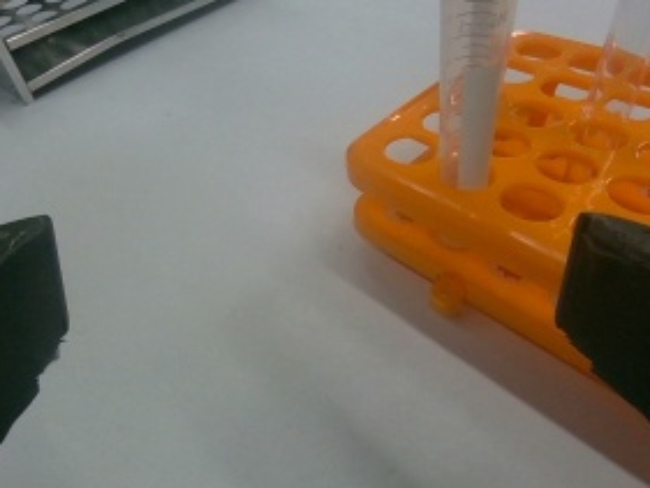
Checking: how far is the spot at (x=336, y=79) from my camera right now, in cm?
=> 31.7
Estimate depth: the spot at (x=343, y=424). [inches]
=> 6.5
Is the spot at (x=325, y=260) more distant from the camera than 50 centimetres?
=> No
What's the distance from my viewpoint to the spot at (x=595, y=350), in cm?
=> 8.5
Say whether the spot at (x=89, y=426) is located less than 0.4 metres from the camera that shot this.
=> Yes
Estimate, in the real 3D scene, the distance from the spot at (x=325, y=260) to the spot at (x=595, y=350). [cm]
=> 13.6
